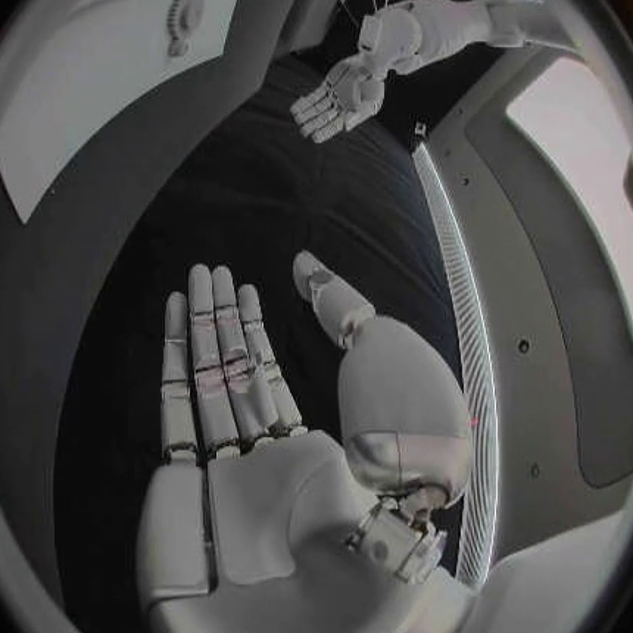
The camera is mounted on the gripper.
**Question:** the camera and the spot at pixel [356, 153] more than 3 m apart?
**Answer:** No.

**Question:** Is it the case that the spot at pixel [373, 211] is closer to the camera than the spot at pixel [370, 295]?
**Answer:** No.

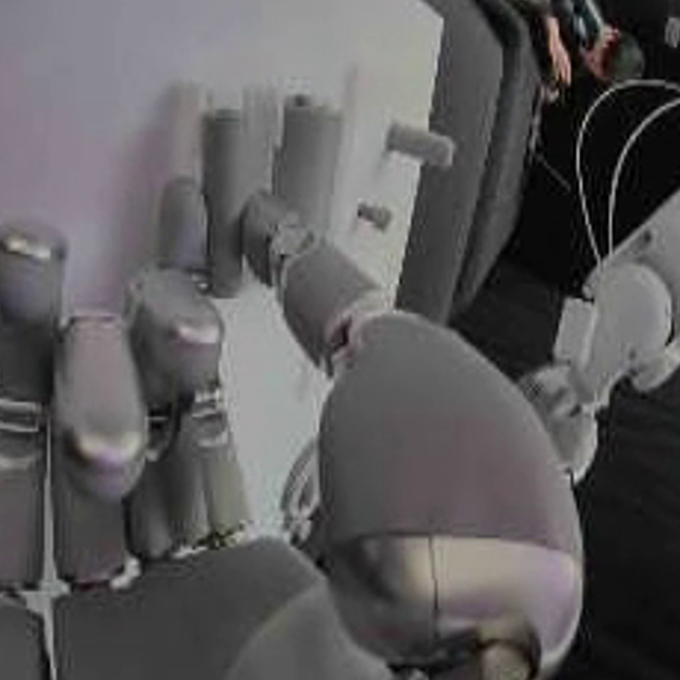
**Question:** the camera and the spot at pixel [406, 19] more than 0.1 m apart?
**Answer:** Yes.

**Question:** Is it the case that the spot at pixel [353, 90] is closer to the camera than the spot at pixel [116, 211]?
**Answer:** No.

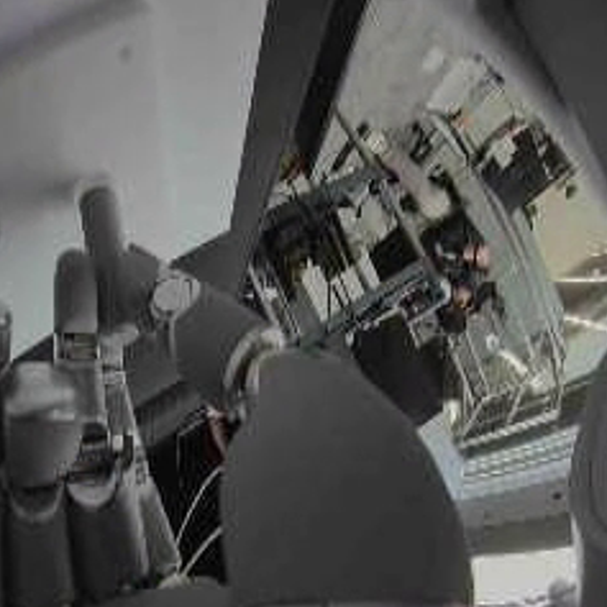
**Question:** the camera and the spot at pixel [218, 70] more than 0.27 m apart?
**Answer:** No.

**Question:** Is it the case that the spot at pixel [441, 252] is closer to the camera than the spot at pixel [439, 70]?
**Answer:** No.

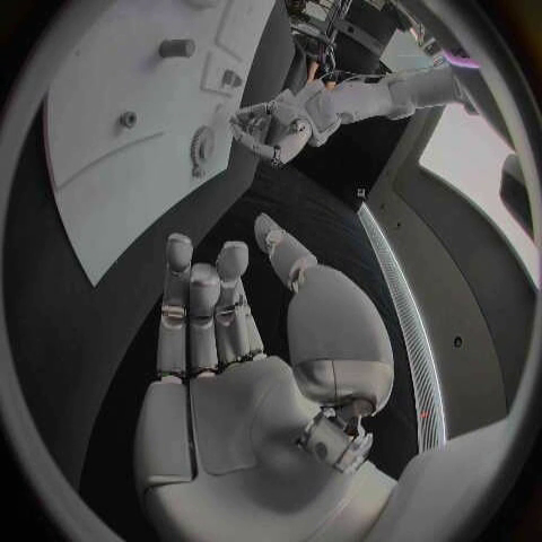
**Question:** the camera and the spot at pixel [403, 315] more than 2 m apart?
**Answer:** No.

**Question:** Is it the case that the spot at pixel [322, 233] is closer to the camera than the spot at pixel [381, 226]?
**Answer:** Yes.

